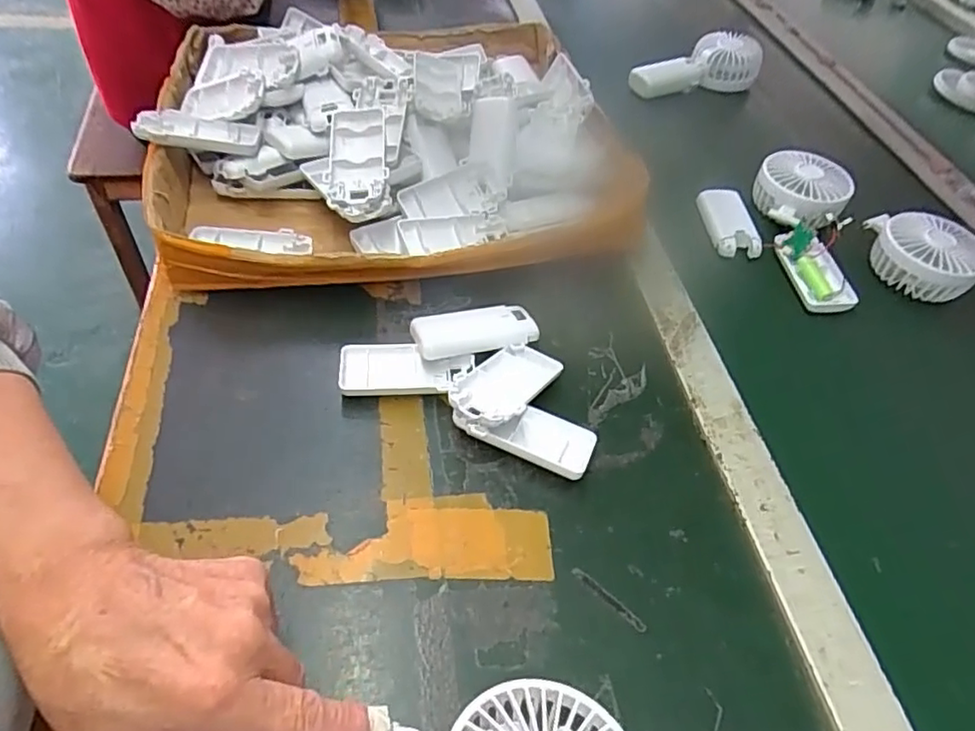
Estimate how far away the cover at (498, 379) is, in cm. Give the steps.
Opposite edges: (462, 414), (552, 357)
Physical span ≈ 7.5 cm
Span in the image = sqrt((552 - 462)^2 + (414 - 357)^2) = 107 px
Focal length ≈ 610 px
Distance from the camera = focal length * physical span / span in the image = 610 * 7.5 / 107 = 42.8 cm
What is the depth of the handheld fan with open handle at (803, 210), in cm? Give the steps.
Opposite edges: (805, 150), (809, 312)
Physical span ≈ 15.6 cm
Span in the image = sqrt((809 - 805)^2 + (312 - 150)^2) = 162 px
Distance from the camera = focal length * physical span / span in the image = 610 * 15.6 / 162 = 58.7 cm
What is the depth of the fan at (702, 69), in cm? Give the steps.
Opposite edges: (631, 70), (762, 60)
Physical span ≈ 17.3 cm
Span in the image = sqrt((762 - 631)^2 + (70 - 60)^2) = 131 px
Distance from the camera = focal length * physical span / span in the image = 610 * 17.3 / 131 = 80.6 cm
